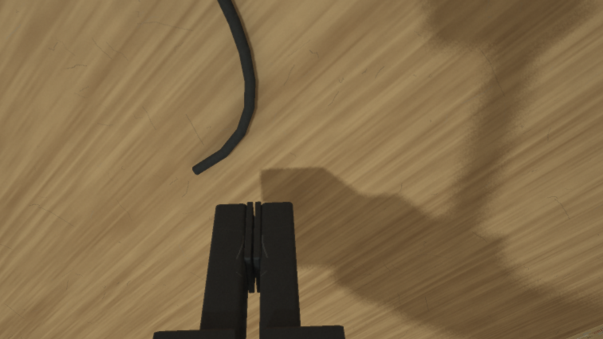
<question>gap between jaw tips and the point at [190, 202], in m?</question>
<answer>The gap is 0.053 m.</answer>
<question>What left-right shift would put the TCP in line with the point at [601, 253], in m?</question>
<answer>My estimate is 0.182 m right.</answer>
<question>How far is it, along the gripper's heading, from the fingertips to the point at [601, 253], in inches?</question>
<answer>1.3 in more.</answer>
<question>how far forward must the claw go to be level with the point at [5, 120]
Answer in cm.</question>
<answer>3.7 cm along the approach axis.</answer>
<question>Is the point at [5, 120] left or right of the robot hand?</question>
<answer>For the point at [5, 120], it's left.</answer>
